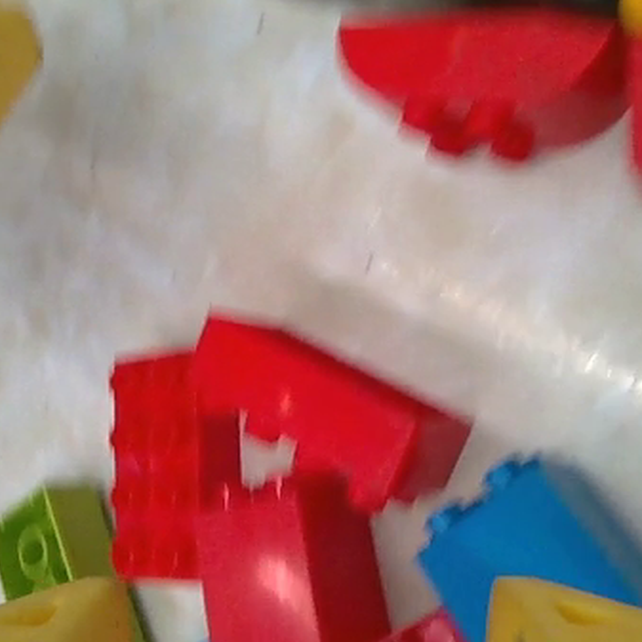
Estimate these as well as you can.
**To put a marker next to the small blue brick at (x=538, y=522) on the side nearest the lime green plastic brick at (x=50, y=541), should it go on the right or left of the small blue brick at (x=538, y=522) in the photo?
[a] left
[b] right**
[a]

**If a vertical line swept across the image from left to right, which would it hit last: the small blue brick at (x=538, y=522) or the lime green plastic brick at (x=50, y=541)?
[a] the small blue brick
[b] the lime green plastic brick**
[a]

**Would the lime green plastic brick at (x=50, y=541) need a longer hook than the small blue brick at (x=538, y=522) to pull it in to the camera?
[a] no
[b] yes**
[b]

